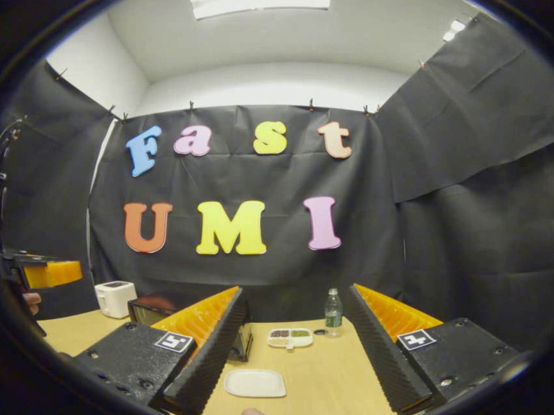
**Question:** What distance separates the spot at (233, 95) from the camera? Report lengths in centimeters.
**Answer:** It's 137.7 centimeters away.

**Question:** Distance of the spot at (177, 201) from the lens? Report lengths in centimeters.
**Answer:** The depth is 102.2 centimeters.

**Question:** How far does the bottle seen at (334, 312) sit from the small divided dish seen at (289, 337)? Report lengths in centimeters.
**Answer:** It comes to 20.0 centimeters.

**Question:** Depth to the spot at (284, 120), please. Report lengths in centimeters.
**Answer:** About 122.2 centimeters from the camera.

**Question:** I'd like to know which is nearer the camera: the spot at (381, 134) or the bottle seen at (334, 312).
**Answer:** The bottle seen at (334, 312) is closer.

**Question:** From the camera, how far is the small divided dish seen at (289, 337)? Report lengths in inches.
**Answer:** 24.7 inches, roughly.

